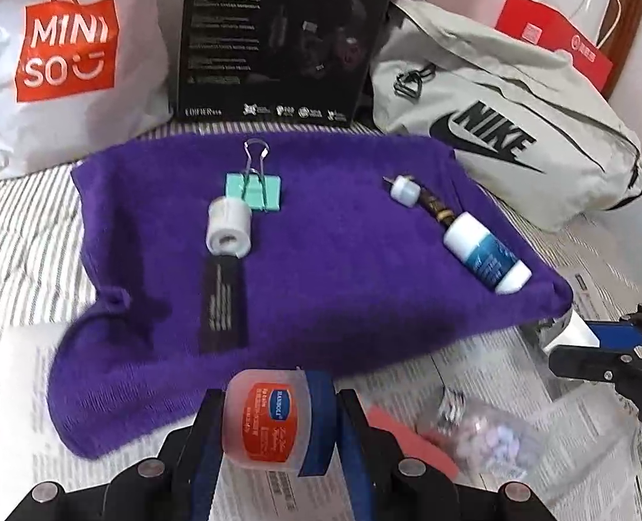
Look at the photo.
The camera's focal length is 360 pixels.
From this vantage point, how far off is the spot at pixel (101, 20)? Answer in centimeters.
Approx. 18.9 cm.
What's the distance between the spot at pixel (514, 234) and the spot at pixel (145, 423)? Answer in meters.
Approx. 0.324 m.
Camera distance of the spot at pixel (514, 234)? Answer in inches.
Approx. 11.8 in.
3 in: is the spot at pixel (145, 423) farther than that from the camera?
Yep.
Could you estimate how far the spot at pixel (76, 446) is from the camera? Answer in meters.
Approx. 0.127 m.
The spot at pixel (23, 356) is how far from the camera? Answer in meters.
Approx. 0.154 m.
